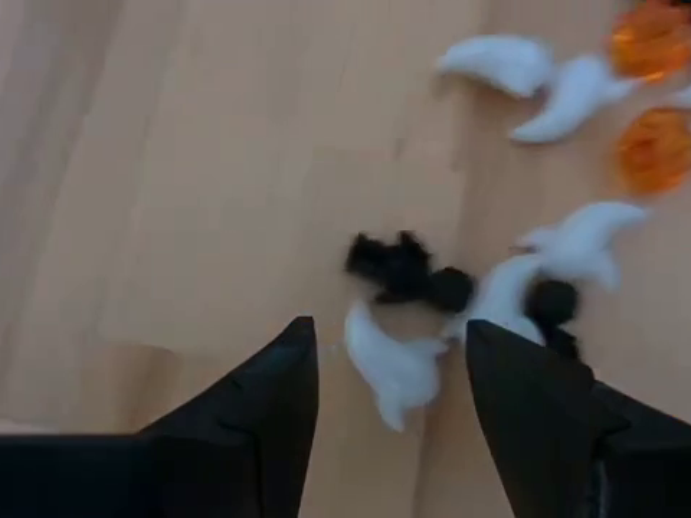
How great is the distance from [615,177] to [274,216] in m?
0.101

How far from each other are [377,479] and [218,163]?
99mm

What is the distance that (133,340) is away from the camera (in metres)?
0.129

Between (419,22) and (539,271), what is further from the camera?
(419,22)

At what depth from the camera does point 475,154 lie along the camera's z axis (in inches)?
5.40

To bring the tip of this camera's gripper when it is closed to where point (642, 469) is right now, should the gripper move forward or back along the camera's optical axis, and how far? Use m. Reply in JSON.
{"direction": "back", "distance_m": 0.058}

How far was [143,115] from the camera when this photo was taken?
0.456 feet

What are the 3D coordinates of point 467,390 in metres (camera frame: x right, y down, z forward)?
(0.033, 0.036, 0.126)

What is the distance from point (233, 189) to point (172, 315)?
0.130 feet

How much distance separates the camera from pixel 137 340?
12.9cm

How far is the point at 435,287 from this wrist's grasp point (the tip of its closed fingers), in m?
0.022

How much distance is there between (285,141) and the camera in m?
0.138

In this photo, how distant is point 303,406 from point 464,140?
0.093 meters

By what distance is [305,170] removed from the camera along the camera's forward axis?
0.136 metres

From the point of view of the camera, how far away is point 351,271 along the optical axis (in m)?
0.128

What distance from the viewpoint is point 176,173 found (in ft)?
0.447

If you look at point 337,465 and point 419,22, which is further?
point 419,22

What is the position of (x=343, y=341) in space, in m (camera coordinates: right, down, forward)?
(-0.001, 0.023, 0.129)

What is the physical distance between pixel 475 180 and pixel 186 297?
0.292ft

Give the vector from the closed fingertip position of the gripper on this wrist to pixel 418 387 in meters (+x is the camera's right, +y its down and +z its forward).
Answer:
(0.005, 0.013, 0.011)

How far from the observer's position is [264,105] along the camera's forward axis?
0.140 meters

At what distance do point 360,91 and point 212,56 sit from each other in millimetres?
46

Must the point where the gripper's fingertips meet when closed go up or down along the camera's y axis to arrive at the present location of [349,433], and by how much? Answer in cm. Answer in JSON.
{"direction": "down", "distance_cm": 2.7}

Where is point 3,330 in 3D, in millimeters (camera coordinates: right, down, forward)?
(-93, 20, 129)
